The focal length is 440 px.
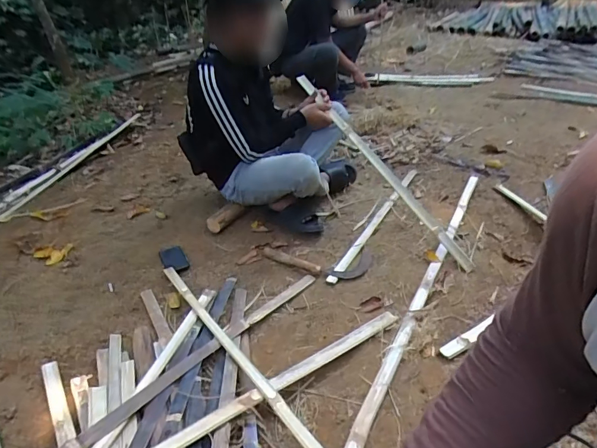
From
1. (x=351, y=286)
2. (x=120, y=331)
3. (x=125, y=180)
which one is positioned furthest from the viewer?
(x=125, y=180)

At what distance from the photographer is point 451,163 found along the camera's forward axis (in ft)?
6.852

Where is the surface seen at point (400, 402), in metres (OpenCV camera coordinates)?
(0.229, 0.400, 0.982)

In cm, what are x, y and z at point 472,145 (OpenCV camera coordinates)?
(89.7, -40.6, 225.8)

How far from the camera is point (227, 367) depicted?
1.023 meters

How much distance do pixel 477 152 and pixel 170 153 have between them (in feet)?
5.075

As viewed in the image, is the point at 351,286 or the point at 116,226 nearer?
the point at 351,286

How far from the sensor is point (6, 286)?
53.60 inches

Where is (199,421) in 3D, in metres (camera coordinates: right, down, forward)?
(-0.195, 0.388, 0.861)

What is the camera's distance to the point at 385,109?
2.459 meters

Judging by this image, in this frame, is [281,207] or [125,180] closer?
[281,207]

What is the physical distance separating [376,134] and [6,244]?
5.534ft

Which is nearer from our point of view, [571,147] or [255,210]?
[255,210]

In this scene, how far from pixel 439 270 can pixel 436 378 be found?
408 mm

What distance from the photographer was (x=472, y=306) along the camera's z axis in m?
1.257

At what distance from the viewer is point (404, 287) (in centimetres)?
130.2

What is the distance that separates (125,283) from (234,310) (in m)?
0.396

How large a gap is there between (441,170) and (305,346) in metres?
1.225

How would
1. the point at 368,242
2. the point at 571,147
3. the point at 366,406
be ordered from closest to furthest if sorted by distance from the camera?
1. the point at 366,406
2. the point at 368,242
3. the point at 571,147

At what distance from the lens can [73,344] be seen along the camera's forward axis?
1.140 m

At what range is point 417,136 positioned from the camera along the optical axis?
230.9 cm

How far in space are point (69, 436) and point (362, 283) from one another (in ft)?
2.637

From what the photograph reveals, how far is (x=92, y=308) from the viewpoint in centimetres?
126.8
